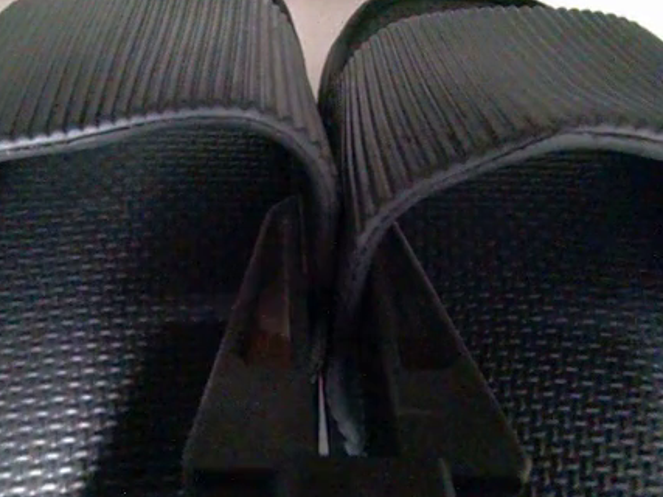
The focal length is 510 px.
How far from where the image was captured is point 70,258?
160 millimetres

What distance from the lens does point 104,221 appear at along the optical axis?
16.4 centimetres

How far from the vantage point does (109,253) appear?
0.158 meters

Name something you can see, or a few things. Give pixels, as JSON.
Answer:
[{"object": "black slippers", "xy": [138, 163]}]

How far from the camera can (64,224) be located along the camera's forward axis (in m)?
0.163
